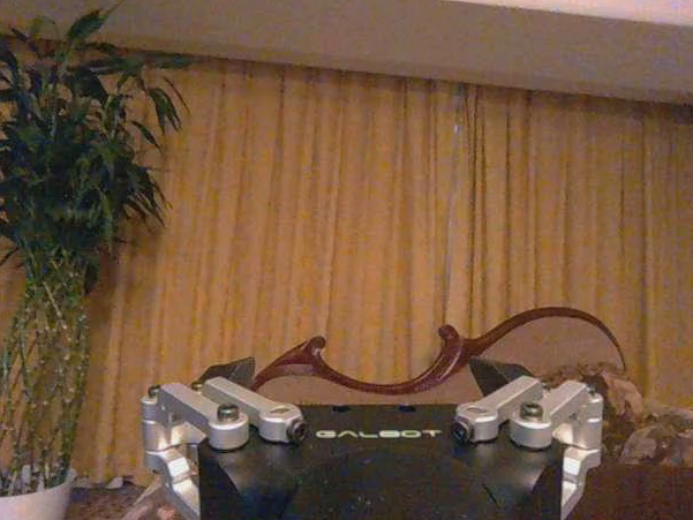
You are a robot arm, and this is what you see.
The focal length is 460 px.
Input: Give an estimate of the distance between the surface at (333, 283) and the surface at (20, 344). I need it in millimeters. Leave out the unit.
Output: 1400
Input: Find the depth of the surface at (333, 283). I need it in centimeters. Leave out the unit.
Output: 243.9
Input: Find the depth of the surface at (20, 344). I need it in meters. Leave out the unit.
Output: 1.602
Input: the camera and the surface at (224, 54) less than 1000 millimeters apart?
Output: No.
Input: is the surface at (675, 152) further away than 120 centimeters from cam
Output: Yes.
